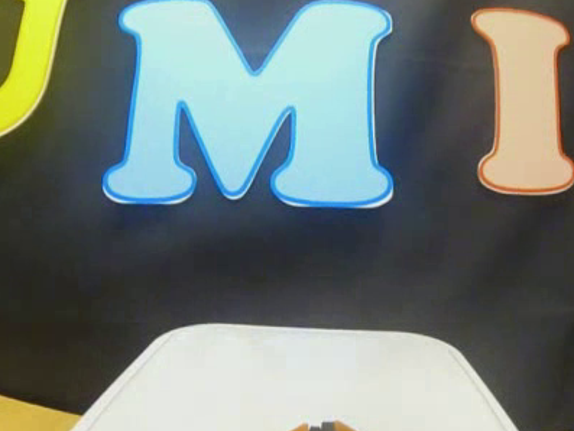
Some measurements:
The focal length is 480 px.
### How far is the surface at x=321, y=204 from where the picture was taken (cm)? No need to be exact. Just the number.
54

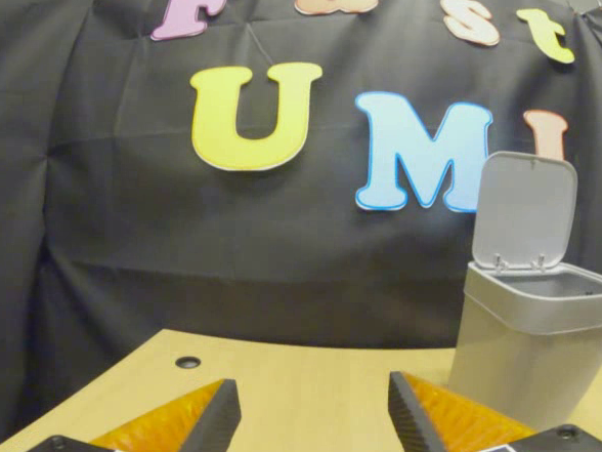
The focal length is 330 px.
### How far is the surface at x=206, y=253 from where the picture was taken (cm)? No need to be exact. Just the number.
81

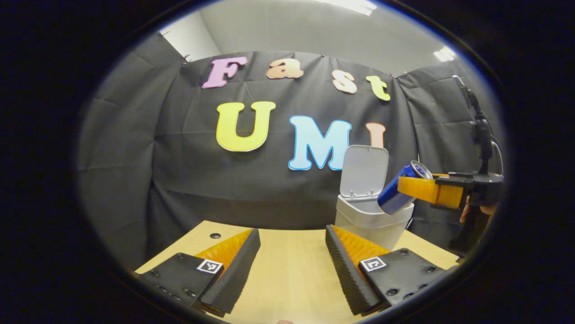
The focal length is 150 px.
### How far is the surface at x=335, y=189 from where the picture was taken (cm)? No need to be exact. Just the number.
80

